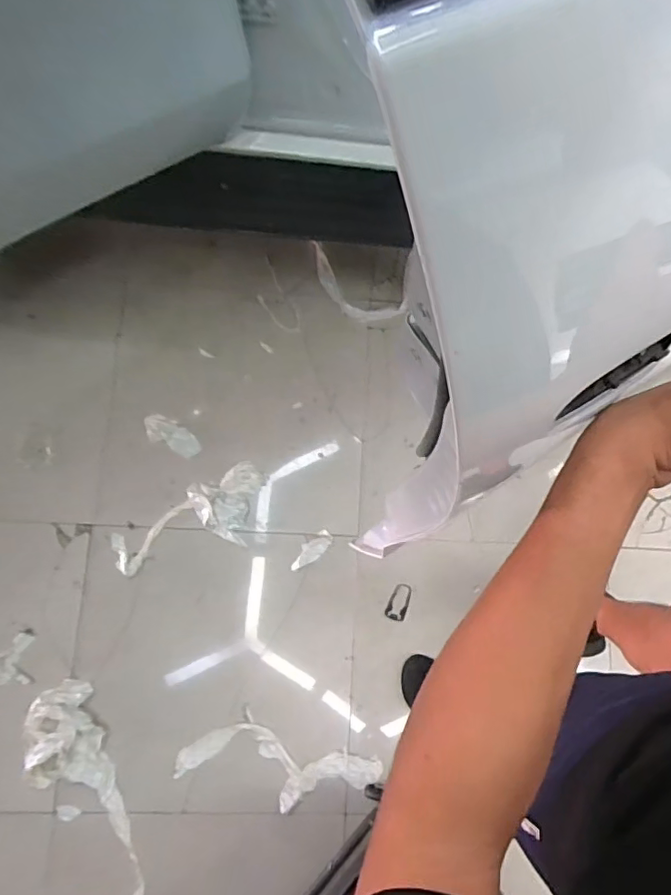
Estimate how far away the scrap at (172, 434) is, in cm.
130.8
